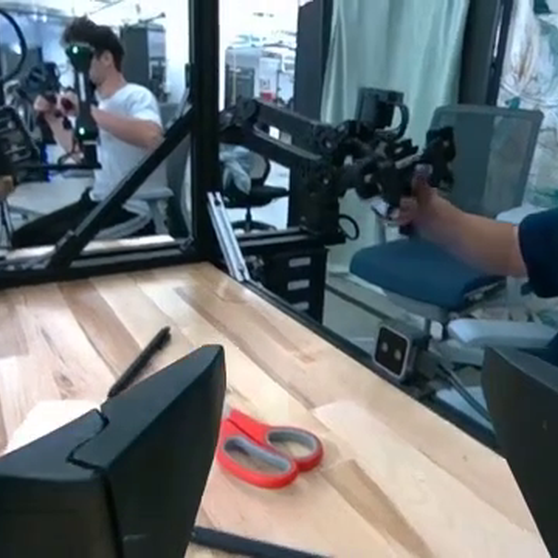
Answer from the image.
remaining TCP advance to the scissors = 22.4 cm.
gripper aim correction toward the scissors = Left by 6.3 cm and down by 18.8 cm.
